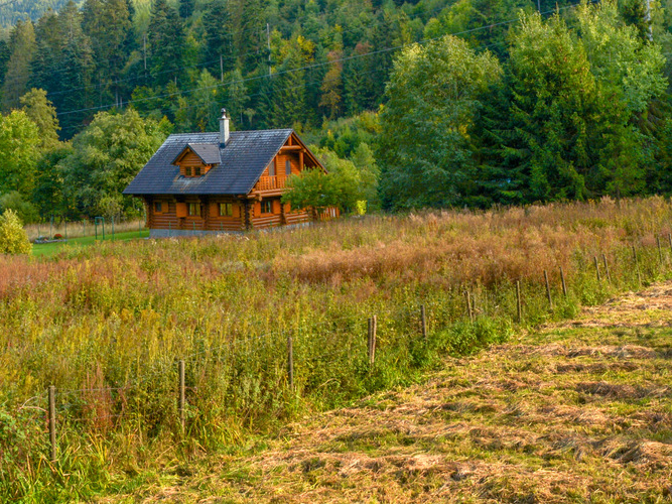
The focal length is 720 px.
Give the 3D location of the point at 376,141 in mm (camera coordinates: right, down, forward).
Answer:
(2645, -7256, 47410)

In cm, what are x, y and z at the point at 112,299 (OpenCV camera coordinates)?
(-483, 103, 1544)

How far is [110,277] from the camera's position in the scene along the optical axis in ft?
57.5

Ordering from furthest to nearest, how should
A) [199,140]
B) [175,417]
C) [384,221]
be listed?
[199,140] → [384,221] → [175,417]

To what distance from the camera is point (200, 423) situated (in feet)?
28.7

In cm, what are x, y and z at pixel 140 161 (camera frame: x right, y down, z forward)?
(-1490, -687, 5454)

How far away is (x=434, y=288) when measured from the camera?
1473 cm

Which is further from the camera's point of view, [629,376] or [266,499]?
[629,376]

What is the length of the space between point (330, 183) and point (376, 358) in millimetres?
24897

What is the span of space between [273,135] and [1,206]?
2983cm

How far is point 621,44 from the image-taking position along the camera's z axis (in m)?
43.4

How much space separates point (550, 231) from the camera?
2074cm

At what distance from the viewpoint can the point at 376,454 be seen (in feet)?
26.8

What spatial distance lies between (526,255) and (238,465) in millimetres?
10820

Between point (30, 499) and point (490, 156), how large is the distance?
34722 millimetres

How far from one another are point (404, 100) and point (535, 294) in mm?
29069

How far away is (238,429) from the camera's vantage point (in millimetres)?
8914

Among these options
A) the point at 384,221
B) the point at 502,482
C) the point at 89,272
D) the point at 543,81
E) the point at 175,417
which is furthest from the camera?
the point at 543,81

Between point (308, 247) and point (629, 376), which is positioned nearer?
point (629, 376)

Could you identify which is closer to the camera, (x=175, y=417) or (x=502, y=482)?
(x=502, y=482)

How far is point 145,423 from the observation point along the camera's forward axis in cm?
839

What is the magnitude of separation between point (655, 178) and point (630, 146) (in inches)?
123

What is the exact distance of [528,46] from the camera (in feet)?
128
